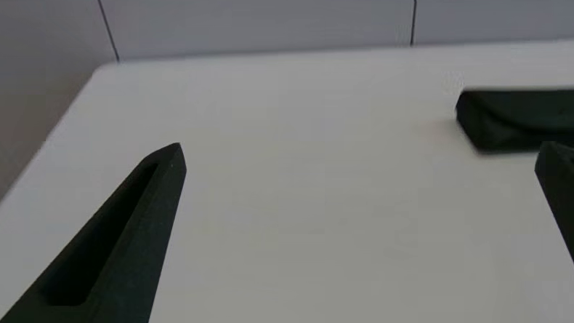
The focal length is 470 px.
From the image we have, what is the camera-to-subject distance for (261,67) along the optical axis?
0.628m

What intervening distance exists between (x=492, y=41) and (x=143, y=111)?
0.473 metres

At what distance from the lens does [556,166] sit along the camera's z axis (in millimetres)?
109

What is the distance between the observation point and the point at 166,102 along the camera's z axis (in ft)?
1.877

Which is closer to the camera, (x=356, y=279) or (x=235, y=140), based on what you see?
(x=356, y=279)

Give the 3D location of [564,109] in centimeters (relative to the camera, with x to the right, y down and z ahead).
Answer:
(26.7, -5.1, 42.9)

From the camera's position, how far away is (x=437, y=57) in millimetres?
614

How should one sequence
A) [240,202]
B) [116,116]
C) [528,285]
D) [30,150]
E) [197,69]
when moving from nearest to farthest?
1. [528,285]
2. [240,202]
3. [116,116]
4. [197,69]
5. [30,150]

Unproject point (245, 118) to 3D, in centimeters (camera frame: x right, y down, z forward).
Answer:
(-4.4, -4.8, 53.0)

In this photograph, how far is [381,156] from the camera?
45.4 cm

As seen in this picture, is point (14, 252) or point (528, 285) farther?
point (14, 252)

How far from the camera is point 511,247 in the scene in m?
0.347

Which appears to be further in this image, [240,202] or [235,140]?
[235,140]

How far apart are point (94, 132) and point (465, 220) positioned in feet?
1.309

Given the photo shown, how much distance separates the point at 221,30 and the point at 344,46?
167mm

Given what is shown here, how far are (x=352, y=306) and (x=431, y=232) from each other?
3.80 inches

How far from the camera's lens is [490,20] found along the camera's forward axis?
2.038 feet

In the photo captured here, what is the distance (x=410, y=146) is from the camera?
46.1 cm

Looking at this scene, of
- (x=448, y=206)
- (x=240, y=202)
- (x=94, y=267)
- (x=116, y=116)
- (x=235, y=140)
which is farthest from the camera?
(x=116, y=116)

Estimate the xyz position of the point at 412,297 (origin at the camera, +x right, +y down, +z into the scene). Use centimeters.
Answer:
(8.9, 9.6, 32.1)

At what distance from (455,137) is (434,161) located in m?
0.048

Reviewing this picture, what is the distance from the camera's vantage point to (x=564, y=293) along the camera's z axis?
0.308 meters

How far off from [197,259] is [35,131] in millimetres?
507
